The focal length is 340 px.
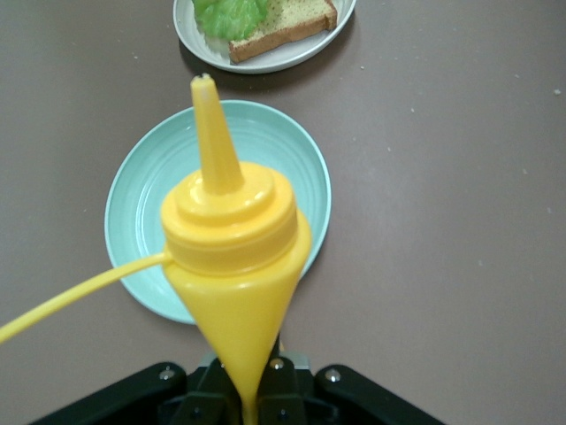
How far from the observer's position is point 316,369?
0.860ft

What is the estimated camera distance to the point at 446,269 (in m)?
0.271

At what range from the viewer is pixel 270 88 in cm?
35.0

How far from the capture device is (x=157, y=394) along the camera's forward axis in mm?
101

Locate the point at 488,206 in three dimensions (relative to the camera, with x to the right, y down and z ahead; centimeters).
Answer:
(16.8, -0.6, 28.1)

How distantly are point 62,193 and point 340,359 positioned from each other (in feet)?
1.031

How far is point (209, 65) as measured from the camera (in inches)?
14.60

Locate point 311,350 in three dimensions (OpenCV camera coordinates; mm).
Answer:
(21, 107, 267)

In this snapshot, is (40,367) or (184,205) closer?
(184,205)

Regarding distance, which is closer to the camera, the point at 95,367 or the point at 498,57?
the point at 95,367

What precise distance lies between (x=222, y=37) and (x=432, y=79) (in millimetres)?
216

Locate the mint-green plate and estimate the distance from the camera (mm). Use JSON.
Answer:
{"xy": [265, 142], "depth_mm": 320}

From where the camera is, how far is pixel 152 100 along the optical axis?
0.368 meters

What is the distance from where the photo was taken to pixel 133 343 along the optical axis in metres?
0.290

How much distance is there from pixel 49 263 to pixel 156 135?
0.524 feet

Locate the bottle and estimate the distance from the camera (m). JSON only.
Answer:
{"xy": [234, 257], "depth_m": 0.090}

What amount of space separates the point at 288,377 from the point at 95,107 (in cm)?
38.2

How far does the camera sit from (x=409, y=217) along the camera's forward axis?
288 mm

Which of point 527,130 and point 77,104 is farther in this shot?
point 77,104
